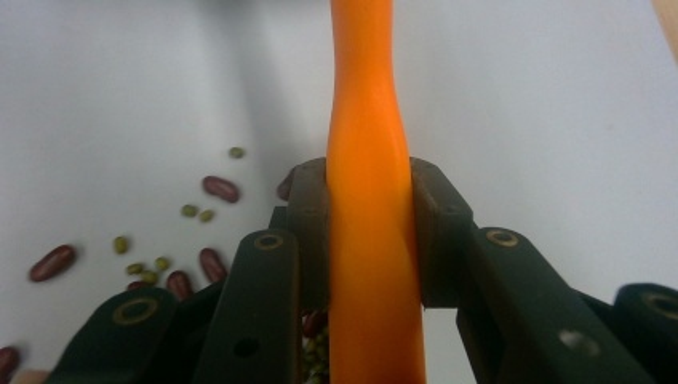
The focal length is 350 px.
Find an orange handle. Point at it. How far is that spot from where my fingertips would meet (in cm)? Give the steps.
Where the fingertips would meet: at (365, 218), depth ~ 11.2 cm
Orange handle: at (366, 160), depth ~ 7.7 cm
Forward = object depth - fingertip depth = 7.7 - 11.2 = -3.5 cm
Right of the fingertips ~ -0.3 cm
Down from the fingertips ~ -1.5 cm
Straight-line distance = sqrt(forward**2 + right**2 + down**2) = sqrt((-3.5)**2 + (-0.3)**2 + (-1.5)**2) = 3.8 cm
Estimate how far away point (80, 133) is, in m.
0.125
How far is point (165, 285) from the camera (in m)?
0.123
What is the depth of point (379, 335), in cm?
7.4
